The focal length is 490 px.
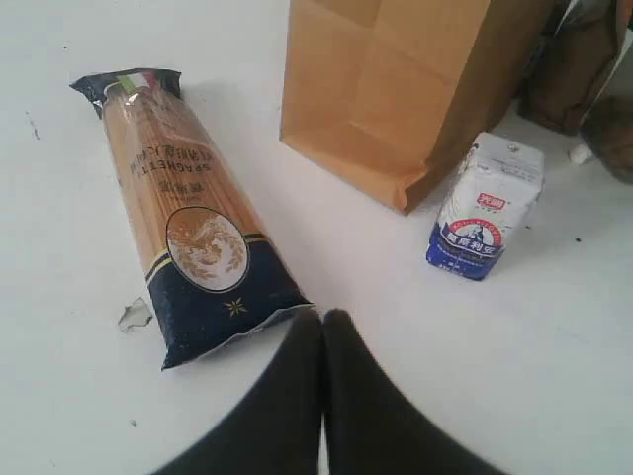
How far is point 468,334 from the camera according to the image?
1.113 ft

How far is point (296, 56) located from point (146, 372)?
0.248 metres

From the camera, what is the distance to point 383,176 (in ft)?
1.308

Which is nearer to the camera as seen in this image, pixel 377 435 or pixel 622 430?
pixel 377 435

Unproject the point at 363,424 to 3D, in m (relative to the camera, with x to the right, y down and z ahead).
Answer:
(0.007, 0.030, 0.071)

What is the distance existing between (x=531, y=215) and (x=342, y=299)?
0.198m

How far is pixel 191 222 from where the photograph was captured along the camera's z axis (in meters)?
0.341

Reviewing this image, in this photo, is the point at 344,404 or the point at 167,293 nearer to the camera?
the point at 344,404

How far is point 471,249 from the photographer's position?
0.348 metres

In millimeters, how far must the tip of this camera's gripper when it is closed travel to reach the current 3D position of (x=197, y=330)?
187

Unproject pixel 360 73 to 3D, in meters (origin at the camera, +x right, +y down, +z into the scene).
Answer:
(0.032, -0.102, 0.350)

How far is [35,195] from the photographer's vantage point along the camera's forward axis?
0.376 metres

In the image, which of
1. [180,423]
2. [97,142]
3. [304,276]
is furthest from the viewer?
[97,142]

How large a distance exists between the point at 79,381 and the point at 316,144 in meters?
0.253

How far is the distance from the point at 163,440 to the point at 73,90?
1.127 ft

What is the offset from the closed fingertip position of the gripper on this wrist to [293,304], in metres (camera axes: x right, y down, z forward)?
(-0.016, 0.025, 0.192)

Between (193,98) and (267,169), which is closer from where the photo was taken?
(267,169)

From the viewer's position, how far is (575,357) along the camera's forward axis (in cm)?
33.7

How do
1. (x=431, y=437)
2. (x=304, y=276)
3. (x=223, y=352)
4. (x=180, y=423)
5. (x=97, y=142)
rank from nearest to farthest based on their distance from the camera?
(x=431, y=437)
(x=180, y=423)
(x=223, y=352)
(x=304, y=276)
(x=97, y=142)

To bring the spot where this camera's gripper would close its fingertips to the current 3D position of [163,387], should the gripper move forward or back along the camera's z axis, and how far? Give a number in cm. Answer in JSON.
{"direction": "forward", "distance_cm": 16.9}

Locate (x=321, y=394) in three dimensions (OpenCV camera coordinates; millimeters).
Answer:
(1, 33, 89)

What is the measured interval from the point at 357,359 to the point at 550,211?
400 millimetres

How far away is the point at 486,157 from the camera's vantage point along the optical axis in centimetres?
31.2

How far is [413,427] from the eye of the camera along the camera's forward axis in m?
0.071

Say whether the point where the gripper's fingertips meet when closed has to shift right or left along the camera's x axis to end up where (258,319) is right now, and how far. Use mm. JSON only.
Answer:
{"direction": "left", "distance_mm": 37}

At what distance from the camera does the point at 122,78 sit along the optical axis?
42.3 centimetres

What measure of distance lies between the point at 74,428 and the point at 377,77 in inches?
11.21
